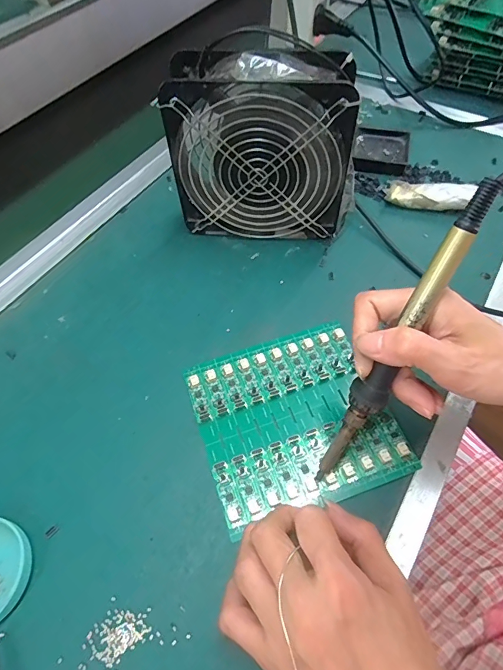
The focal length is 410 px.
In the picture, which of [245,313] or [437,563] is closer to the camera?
[245,313]

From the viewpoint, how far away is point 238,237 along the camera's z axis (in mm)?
419

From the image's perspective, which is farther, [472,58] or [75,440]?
[472,58]

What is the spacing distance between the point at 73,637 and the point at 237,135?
1.188ft

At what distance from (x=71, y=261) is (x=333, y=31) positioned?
17.13 inches

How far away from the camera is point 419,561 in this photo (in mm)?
423

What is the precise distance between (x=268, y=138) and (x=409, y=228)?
177 mm

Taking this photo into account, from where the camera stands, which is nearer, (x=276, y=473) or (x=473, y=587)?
(x=276, y=473)

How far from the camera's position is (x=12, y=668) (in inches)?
9.29

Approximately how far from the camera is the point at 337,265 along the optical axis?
39.2 cm

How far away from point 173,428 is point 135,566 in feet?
0.302

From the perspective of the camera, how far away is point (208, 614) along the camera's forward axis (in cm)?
24.7

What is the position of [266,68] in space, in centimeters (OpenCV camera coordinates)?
(1.1, -19.2, 29.4)

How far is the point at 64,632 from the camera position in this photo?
24.4 cm

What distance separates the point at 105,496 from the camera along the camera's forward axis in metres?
0.284

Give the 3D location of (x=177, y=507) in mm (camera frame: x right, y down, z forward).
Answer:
(-51, 119, 280)

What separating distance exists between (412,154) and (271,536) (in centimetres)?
44.7

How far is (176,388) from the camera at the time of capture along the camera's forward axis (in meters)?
0.329

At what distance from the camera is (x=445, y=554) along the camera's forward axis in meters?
0.418

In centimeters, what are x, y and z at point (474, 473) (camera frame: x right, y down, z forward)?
(24.9, 15.4, 45.6)

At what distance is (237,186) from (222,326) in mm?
126

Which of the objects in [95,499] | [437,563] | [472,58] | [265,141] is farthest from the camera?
[472,58]

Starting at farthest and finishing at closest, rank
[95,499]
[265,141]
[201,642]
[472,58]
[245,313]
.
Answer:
[472,58] > [245,313] > [265,141] > [95,499] > [201,642]
